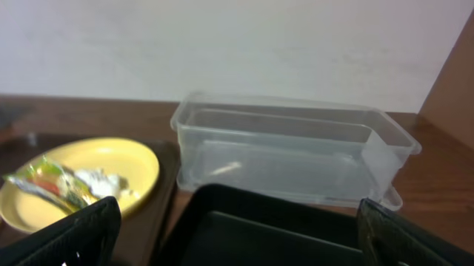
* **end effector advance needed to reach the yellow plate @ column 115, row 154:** 10.5 inches.
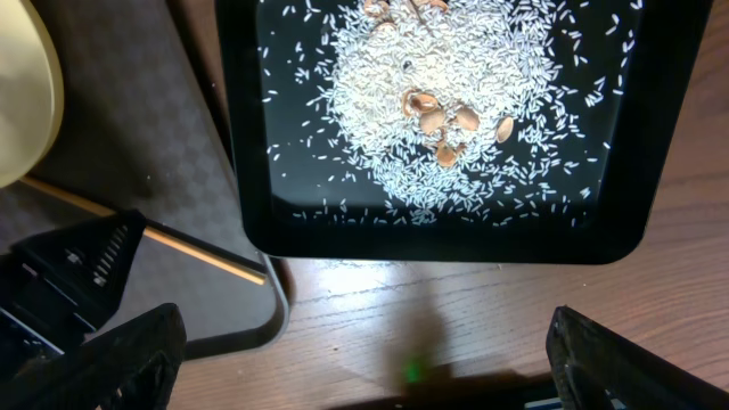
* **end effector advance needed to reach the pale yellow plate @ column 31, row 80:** 8.2 inches.
